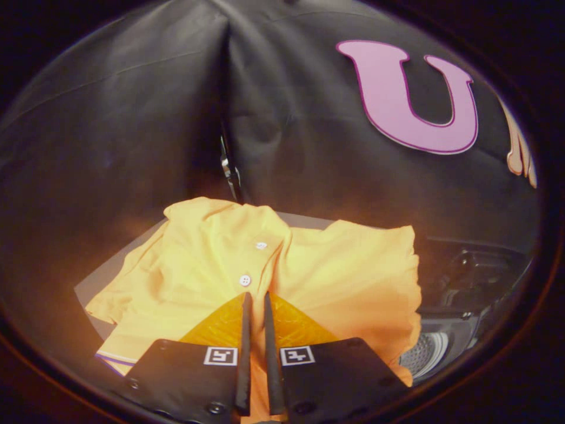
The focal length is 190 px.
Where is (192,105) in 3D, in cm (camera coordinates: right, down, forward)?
(-17.5, -25.4, 30.7)

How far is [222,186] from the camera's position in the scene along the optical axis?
1.572 ft

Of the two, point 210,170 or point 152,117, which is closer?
point 152,117

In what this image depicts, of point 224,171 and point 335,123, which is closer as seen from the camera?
point 335,123

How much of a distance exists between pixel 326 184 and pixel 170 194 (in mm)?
375

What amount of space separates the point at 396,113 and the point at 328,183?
0.887 ft

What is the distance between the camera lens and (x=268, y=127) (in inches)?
16.48

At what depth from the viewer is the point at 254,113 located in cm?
39.3

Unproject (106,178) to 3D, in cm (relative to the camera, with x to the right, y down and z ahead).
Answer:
(-30.6, -7.5, 22.9)

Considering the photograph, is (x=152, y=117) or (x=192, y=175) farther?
(x=192, y=175)

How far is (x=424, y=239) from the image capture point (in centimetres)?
42.8

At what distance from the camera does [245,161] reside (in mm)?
482

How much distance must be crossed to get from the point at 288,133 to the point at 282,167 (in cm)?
10.3

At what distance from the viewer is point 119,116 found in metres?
0.206

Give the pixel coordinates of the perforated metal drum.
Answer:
(425,352)

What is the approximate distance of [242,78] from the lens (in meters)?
0.325

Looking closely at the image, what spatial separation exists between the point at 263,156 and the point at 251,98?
17.4 centimetres

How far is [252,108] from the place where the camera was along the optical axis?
1.250 feet
